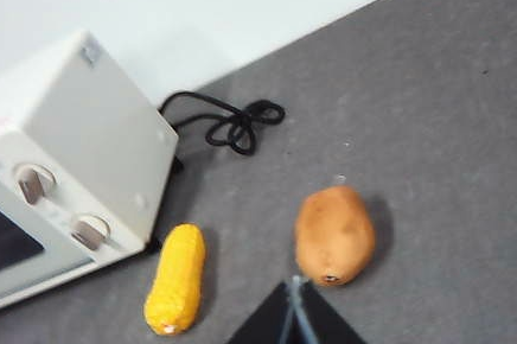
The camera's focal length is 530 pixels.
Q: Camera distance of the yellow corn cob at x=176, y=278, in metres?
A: I'd estimate 0.488 metres.
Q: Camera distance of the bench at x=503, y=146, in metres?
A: I'd estimate 0.454 metres.
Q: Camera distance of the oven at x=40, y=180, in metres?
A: I'd estimate 0.498 metres.
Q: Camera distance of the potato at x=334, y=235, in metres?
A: I'd estimate 0.407 metres.
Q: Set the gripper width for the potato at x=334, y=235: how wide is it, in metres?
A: Around 0.064 metres across.
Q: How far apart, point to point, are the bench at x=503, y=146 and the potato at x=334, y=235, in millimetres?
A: Around 169 millimetres.
